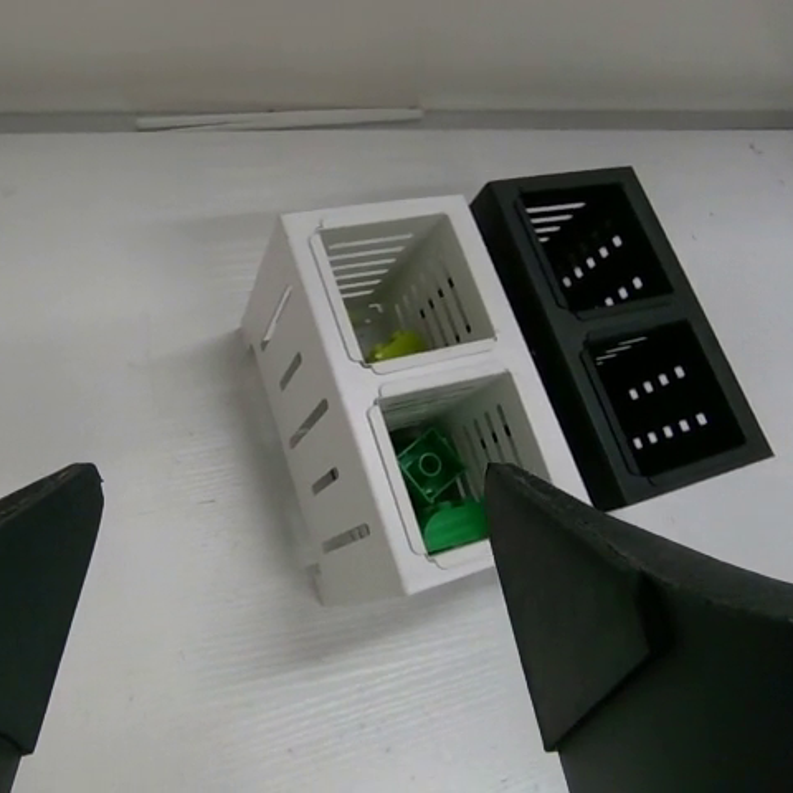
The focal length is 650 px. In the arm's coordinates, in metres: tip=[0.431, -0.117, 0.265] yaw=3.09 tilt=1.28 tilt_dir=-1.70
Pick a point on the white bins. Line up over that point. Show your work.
White bins: pixel (326, 430)
Spot straight below the gripper: (198, 591)
Offset right in the image ≈ 0.050 m
Offset up in the image ≈ 0.069 m
Image right, in the arm's axes = (cos(yaw), sin(yaw)) = (cos(3.09), sin(3.09)) = (-0.999, 0.052)
Image up, in the arm's axes = (-sin(yaw), cos(yaw)) = (-0.052, -0.999)
Move = offset right × image right + offset up × image up = 0.050 × (-0.999, 0.052) + 0.069 × (-0.052, -0.999) = (-0.054, -0.066) m
Goal = tip + move = (0.431, -0.117) + (-0.054, -0.066) = (0.377, -0.183) m
Distance to move = √((-0.054)² + (-0.066)²) = 0.085 m
Lined up already (within 0.02 m)? 0.085 ≥ 0.02, so no
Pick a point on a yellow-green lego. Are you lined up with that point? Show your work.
Yellow-green lego: pixel (392, 344)
Spot straight below the gripper: (198, 591)
Offset right in the image ≈ 0.100 m
Offset up in the image ≈ 0.138 m
Image right, in the arm's axes = (cos(yaw), sin(yaw)) = (cos(3.09), sin(3.09)) = (-0.999, 0.052)
Image up, in the arm's axes = (-sin(yaw), cos(yaw)) = (-0.052, -0.999)
Move = offset right × image right + offset up × image up = 0.100 × (-0.999, 0.052) + 0.138 × (-0.052, -0.999) = (-0.107, -0.133) m
Goal = tip + move = (0.431, -0.117) + (-0.107, -0.133) = (0.324, -0.250) m
Distance to move = √((-0.107)² + (-0.133)²) = 0.171 m
Lined up (within 0.02 m)? 0.171 ≥ 0.02, so no
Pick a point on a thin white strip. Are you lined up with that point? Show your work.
Thin white strip: pixel (276, 119)
Spot straight below the gripper: (198, 591)
Offset right in the image ≈ 0.036 m
Offset up in the image ≈ 0.352 m
Image right, in the arm's axes = (cos(yaw), sin(yaw)) = (cos(3.09), sin(3.09)) = (-0.999, 0.052)
Image up, in the arm's axes = (-sin(yaw), cos(yaw)) = (-0.052, -0.999)
Move = offset right × image right + offset up × image up = 0.036 × (-0.999, 0.052) + 0.352 × (-0.052, -0.999) = (-0.054, -0.350) m
Goal = tip + move = (0.431, -0.117) + (-0.054, -0.350) = (0.377, -0.467) m
Distance to move = √((-0.054)² + (-0.350)²) = 0.354 m
Lined up (within 0.02 m)? 0.354 ≥ 0.02, so no
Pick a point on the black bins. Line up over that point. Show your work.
Black bins: pixel (623, 331)
Spot straight below the gripper: (198, 591)
Offset right in the image ≈ 0.207 m
Offset up in the image ≈ 0.127 m
Image right, in the arm's axes = (cos(yaw), sin(yaw)) = (cos(3.09), sin(3.09)) = (-0.999, 0.052)
Image up, in the arm's axes = (-sin(yaw), cos(yaw)) = (-0.052, -0.999)
Move = offset right × image right + offset up × image up = 0.207 × (-0.999, 0.052) + 0.127 × (-0.052, -0.999) = (-0.213, -0.116) m
Goal = tip + move = (0.431, -0.117) + (-0.213, -0.116) = (0.218, -0.233) m
Distance to move = √((-0.213)² + (-0.116)²) = 0.243 m
Lined up already (within 0.02 m)? 0.243 ≥ 0.02, so no
